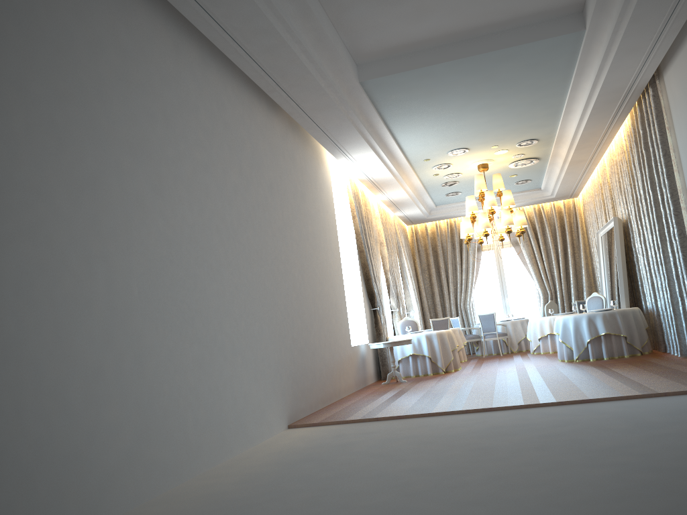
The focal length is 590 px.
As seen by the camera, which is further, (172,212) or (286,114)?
(286,114)

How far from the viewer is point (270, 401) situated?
662 centimetres

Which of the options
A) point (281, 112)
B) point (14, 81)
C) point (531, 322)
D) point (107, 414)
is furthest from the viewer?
point (531, 322)

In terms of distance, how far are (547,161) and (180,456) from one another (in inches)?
443

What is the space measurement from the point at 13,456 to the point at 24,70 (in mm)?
2308

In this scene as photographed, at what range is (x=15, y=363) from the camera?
3307 millimetres

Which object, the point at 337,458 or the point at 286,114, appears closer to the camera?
the point at 337,458

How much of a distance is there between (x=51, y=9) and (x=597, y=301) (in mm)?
11165

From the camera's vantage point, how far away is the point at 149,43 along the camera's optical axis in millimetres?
5266

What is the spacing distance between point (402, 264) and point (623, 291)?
6.39 m

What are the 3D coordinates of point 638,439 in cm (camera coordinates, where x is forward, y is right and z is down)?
(430, 213, 132)

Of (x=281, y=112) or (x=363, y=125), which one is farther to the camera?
(x=363, y=125)

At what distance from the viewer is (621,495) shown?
310cm

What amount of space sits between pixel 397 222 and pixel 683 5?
10556 millimetres

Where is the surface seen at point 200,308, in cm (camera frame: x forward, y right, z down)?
(543, -130, 47)

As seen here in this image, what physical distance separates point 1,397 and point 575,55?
778 cm

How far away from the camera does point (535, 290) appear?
17.5 m

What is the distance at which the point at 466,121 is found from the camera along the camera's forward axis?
10.2 m

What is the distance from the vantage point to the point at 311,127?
8.82 metres

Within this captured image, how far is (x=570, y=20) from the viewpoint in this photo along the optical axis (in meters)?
7.41

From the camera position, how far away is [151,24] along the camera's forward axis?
5343 mm

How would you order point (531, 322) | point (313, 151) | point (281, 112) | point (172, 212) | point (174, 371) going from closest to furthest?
point (174, 371), point (172, 212), point (281, 112), point (313, 151), point (531, 322)

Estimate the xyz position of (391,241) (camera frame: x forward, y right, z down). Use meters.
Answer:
(15.08, 1.22, -0.42)
